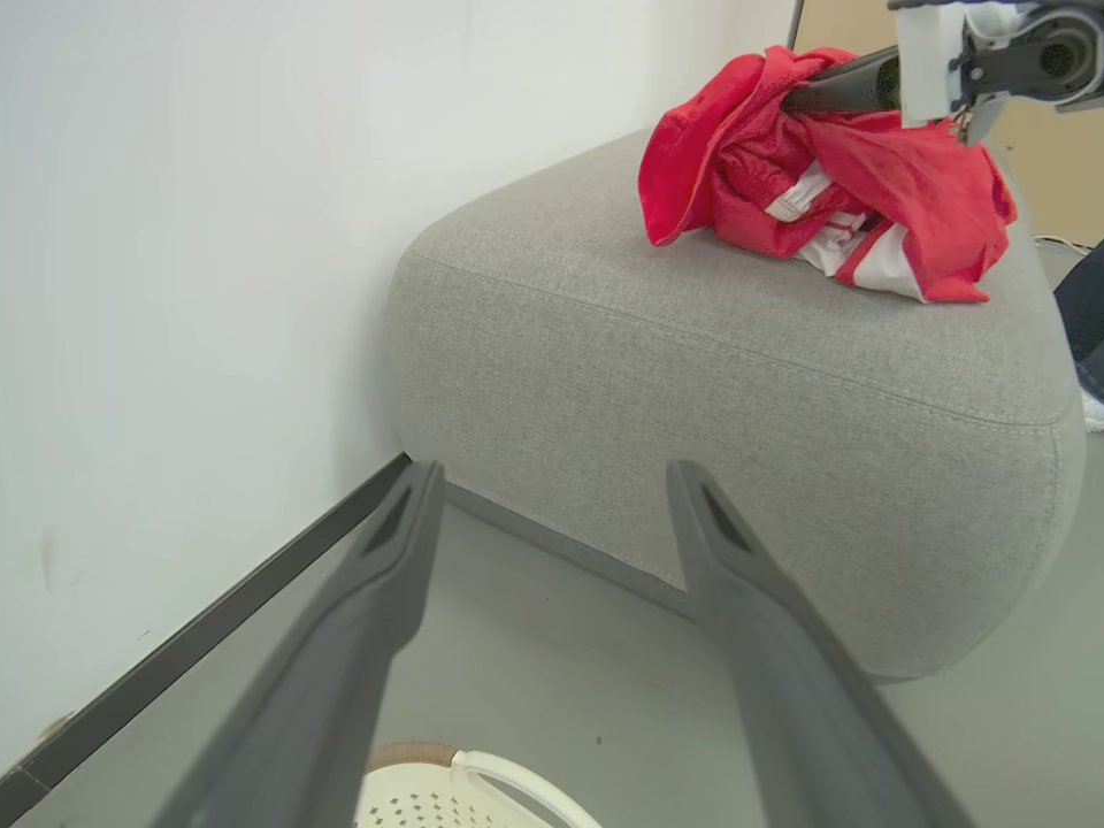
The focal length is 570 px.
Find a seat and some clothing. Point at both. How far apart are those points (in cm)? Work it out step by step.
Seat: pixel (727, 378), depth ≈ 36.4 cm
Clothing: pixel (842, 184), depth ≈ 34.4 cm
Offset across the image ≈ 13.7 cm
Depth offset = 36.4 - 34.4 = 2.0 cm
Distance = √(offset across the image² + depth offset²) = √(13.7² + 2.0²) = 13.8 cm
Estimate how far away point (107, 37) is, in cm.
29.9
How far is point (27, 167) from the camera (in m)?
0.291
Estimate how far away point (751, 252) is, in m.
0.407
